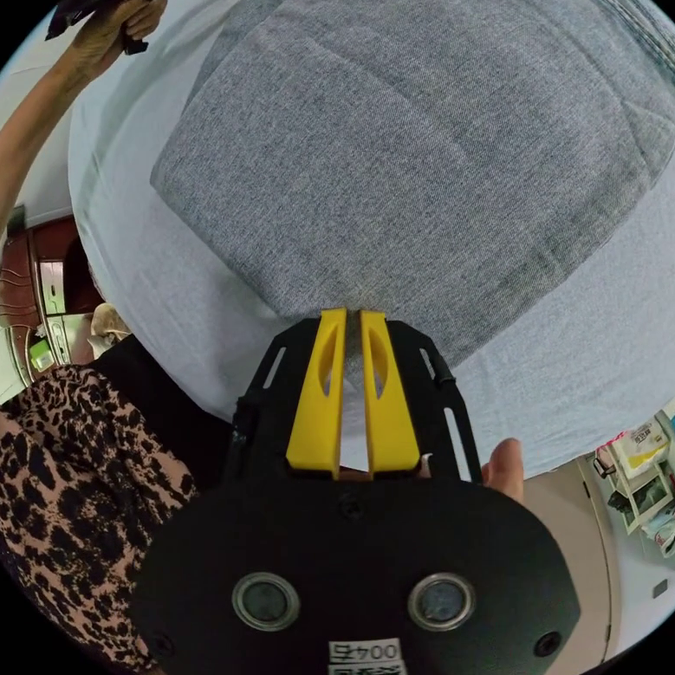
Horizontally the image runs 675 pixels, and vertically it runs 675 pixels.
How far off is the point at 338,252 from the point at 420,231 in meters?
0.058

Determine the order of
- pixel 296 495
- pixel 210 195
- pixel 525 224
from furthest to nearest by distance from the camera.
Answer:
pixel 210 195
pixel 525 224
pixel 296 495

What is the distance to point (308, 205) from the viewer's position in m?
0.150

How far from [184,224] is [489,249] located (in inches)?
10.40

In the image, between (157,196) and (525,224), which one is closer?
(525,224)

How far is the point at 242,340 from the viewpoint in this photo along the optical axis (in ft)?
0.808

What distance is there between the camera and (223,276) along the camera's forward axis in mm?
212

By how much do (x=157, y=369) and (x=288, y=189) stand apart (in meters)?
0.362

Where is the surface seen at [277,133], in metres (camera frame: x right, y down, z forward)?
(-0.045, -0.141, 0.128)

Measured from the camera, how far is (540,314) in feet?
0.475

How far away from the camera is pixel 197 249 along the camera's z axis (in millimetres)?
205

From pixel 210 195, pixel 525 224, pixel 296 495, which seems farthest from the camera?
pixel 210 195

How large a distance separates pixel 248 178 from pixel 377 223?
10.5 centimetres

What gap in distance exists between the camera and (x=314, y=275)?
0.175 metres

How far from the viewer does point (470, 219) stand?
0.125 metres

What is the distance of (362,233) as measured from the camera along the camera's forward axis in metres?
0.150

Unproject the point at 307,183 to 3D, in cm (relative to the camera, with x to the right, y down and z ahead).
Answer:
(-2.2, -10.4, 14.2)

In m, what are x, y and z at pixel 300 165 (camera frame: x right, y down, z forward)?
(-0.027, -0.116, 0.137)

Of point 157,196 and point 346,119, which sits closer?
point 346,119

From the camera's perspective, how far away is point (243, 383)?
0.933 feet

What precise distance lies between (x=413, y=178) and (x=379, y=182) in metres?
0.022

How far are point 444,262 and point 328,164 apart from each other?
0.101 meters

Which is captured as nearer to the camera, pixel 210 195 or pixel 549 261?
pixel 549 261
